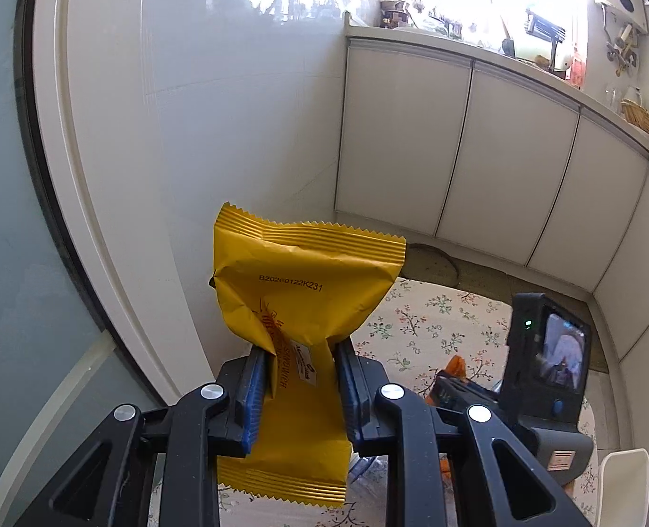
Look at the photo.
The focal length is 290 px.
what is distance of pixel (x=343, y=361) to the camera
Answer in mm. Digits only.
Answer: 91
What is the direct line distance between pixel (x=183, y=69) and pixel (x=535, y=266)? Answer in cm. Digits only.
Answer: 119.8
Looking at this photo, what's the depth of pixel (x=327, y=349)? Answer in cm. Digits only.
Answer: 9.5
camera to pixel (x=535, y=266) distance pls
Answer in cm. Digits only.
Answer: 90.4
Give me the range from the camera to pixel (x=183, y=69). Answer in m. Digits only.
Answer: 0.270
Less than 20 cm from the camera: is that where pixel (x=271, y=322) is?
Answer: yep
